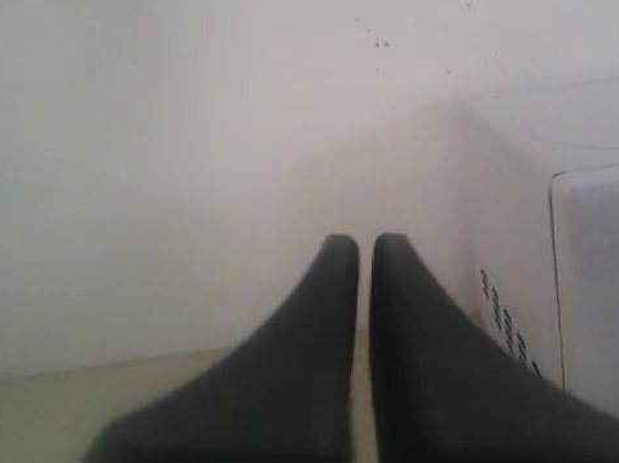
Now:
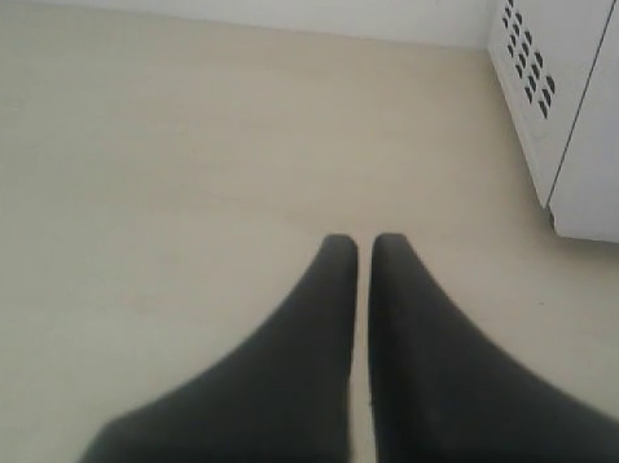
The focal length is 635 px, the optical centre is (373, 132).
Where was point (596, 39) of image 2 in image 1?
[558, 331]
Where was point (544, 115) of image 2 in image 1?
hidden
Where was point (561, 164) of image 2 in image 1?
hidden
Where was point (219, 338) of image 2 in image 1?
out of view
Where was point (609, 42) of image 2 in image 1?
[568, 336]
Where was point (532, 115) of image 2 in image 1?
hidden
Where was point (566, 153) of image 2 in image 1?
hidden
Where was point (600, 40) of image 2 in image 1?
[561, 333]
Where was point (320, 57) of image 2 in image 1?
hidden
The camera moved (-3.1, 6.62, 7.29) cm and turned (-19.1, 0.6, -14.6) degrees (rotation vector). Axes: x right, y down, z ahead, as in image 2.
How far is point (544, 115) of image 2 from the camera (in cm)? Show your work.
In image 1: hidden, so can't triangulate
Depth by eye ≈ 44.2 cm
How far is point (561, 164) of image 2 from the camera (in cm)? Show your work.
In image 1: hidden, so can't triangulate
Depth by eye ≈ 40.6 cm
